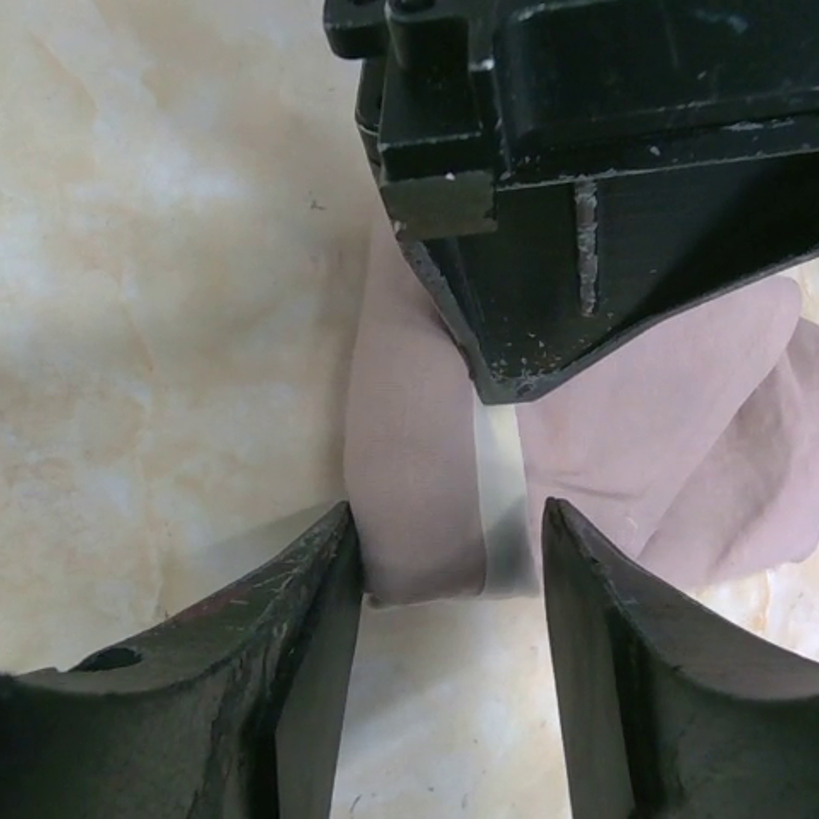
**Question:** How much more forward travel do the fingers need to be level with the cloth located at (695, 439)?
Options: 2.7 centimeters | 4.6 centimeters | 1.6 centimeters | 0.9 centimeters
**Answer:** 4.6 centimeters

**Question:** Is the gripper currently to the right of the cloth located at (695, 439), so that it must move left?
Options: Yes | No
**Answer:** No

